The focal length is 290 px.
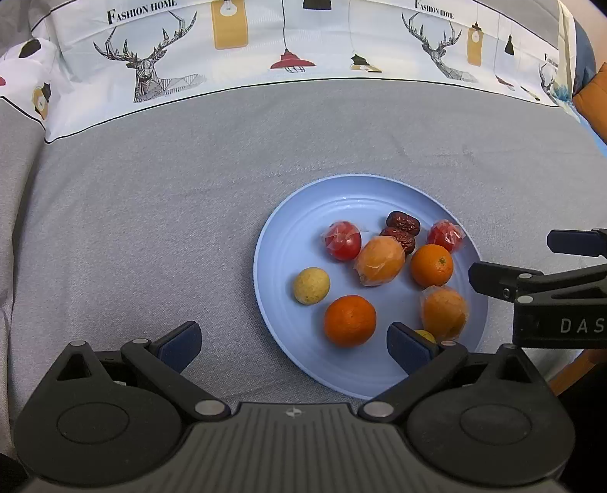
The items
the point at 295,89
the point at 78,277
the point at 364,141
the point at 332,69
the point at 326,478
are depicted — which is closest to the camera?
the point at 326,478

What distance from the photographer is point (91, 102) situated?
1.149 feet

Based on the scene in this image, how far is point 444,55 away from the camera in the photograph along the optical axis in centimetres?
52.1

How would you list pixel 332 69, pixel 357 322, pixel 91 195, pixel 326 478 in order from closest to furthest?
pixel 326 478 → pixel 357 322 → pixel 91 195 → pixel 332 69

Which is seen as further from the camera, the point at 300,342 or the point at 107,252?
the point at 107,252

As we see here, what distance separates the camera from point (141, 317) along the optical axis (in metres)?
0.197

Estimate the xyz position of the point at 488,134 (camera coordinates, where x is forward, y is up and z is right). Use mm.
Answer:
(386, 191, 312)

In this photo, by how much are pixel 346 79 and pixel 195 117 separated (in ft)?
0.822

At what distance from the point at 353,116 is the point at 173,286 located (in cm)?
30.5

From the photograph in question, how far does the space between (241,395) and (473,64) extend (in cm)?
85.5

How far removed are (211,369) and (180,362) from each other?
0.285ft

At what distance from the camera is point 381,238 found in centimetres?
21.9

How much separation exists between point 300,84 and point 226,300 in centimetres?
35.0

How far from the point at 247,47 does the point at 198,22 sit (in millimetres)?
106

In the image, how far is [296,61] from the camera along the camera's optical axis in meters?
0.436

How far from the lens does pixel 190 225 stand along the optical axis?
250mm

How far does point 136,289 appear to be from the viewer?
210 mm

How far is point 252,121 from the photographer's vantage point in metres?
0.336

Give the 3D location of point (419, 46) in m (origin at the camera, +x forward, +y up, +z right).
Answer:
(0.498, 0.457, 0.265)

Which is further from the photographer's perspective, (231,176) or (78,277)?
(231,176)

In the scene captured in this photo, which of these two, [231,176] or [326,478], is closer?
[326,478]

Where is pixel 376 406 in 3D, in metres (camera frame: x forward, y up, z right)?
(0.060, -0.038, 0.018)

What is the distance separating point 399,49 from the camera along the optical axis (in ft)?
1.606
